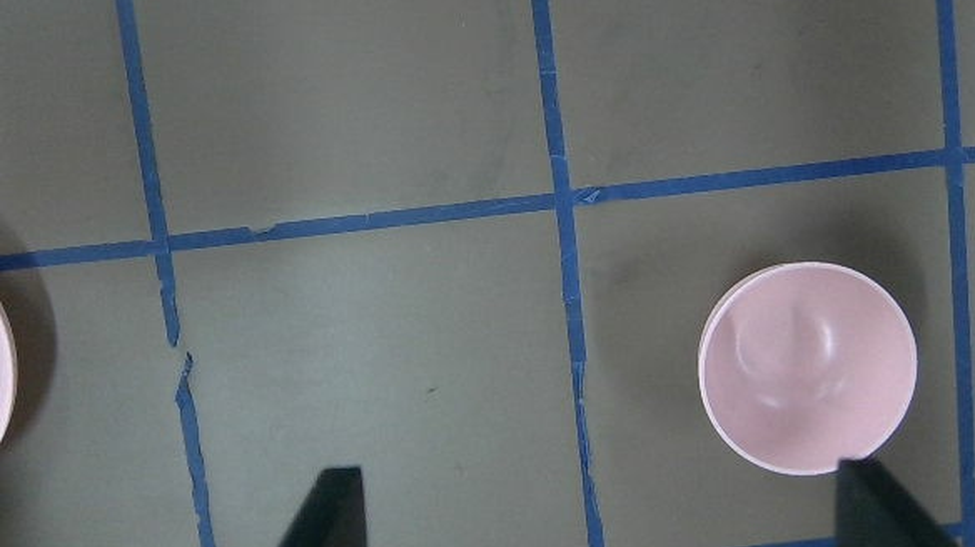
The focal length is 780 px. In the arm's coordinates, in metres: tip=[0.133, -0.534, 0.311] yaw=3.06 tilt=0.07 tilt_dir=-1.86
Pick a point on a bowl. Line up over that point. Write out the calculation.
Bowl: pixel (807, 357)
Where the gripper would land: (556, 279)
Error right in the picture: about 0.150 m
Error up in the picture: about -0.051 m
Picture right, in the arm's axes = (cos(yaw), sin(yaw)) = (cos(3.06), sin(3.06)) = (-0.997, 0.082)
Picture up, in the arm's axes = (-sin(yaw), cos(yaw)) = (-0.082, -0.997)
Move = error right * picture right + error up * picture up = 0.150 * (-0.997, 0.082) + (-0.051) * (-0.082, -0.997) = (-0.145, 0.063) m
Target = tip + move = (0.133, -0.534) + (-0.145, 0.063) = (-0.012, -0.471) m
Length of the move = sqrt((-0.145)^2 + 0.063^2) = 0.158 m
Lined up already (within 0.02 m)? 0.158 >= 0.02, so no
